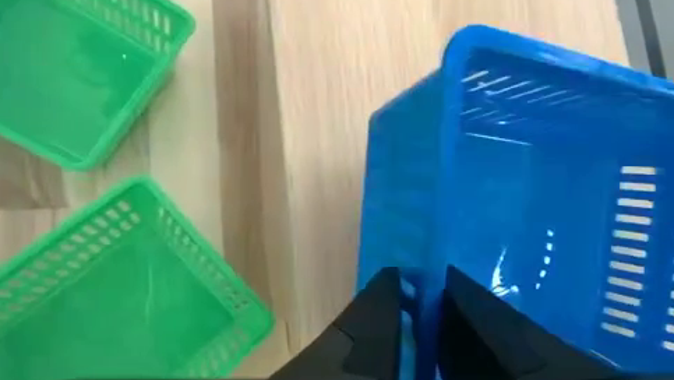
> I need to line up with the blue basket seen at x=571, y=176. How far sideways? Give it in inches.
Looks like 3.0 inches to the right.
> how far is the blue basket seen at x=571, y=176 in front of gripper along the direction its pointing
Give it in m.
The blue basket seen at x=571, y=176: 0.094 meters.
